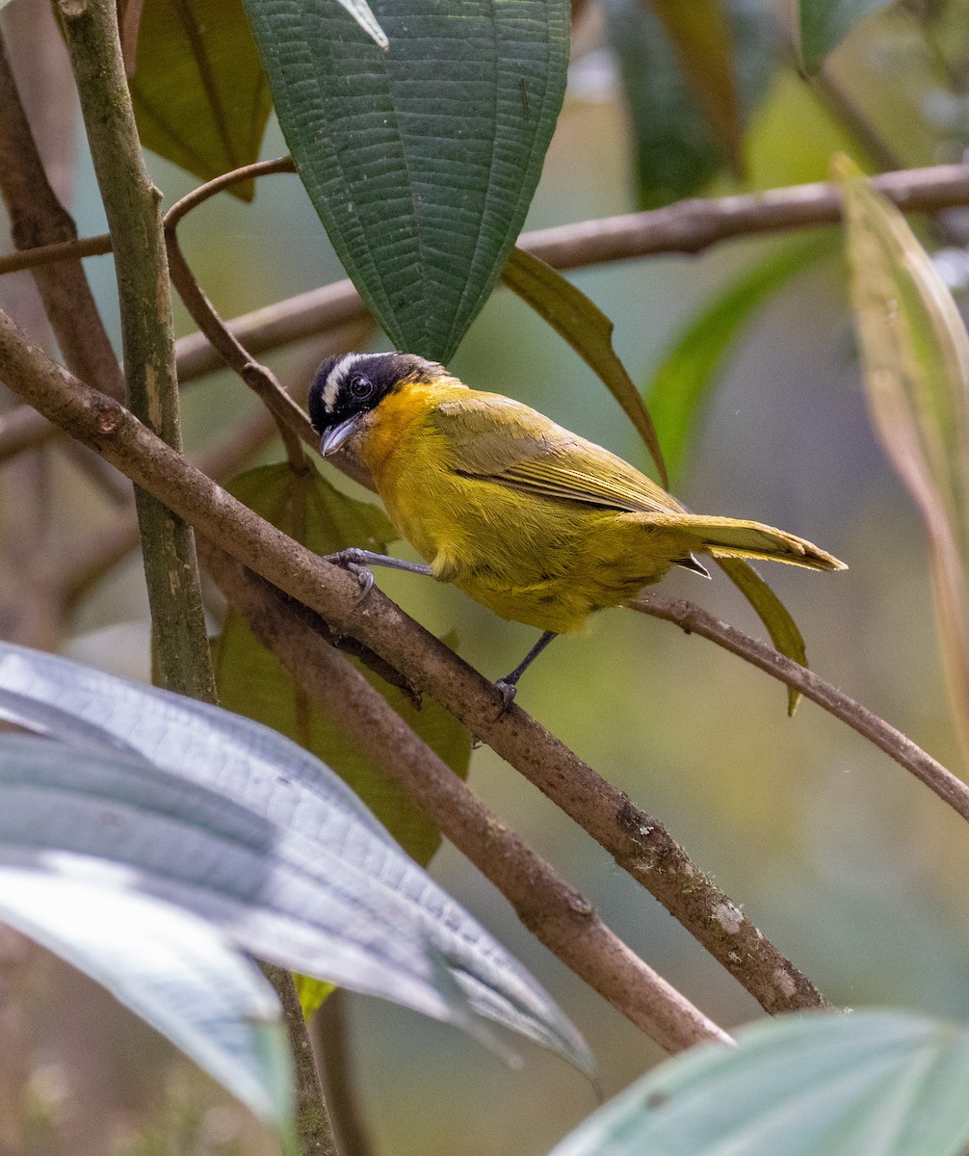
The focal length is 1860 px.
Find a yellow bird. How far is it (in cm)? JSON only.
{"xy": [517, 496], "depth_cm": 44.2}
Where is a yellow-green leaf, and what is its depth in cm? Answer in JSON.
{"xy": [581, 336], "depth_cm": 37.3}
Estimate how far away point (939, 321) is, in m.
0.276
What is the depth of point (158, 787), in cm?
24.8
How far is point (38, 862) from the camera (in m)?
0.237
